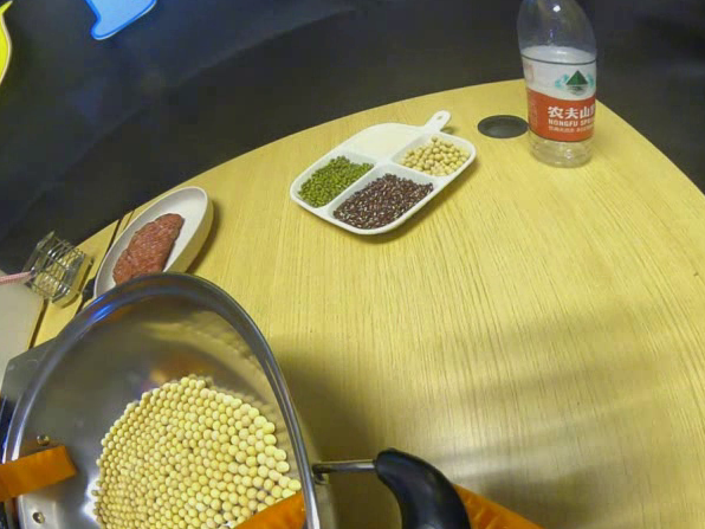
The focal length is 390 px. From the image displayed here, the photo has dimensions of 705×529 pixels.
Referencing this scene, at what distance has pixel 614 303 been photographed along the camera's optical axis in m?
0.20

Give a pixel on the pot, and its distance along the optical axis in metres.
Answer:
(140, 360), 0.217 metres

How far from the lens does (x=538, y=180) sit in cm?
29.7

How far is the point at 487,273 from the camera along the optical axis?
252 millimetres

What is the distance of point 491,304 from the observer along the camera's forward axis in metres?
0.23

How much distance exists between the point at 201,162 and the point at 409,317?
49.3 cm

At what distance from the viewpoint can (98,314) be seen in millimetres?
205

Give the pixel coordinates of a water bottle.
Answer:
[558, 76]

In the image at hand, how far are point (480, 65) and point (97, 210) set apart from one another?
707 mm

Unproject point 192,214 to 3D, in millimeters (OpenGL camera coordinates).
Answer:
(-217, 84, -483)

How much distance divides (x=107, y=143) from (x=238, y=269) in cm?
41.4

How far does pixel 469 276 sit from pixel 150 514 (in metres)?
0.28

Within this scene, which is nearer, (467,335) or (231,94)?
(467,335)

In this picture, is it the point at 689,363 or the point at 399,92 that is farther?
the point at 399,92

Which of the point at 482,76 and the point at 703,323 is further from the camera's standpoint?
the point at 482,76

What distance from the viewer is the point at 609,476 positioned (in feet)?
0.44

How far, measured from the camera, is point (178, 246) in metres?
0.45

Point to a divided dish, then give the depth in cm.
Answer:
(381, 174), 36.2 cm

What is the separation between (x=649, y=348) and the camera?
170mm

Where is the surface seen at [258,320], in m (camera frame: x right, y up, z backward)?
(-0.080, -0.051, -0.312)

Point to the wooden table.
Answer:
(577, 347)
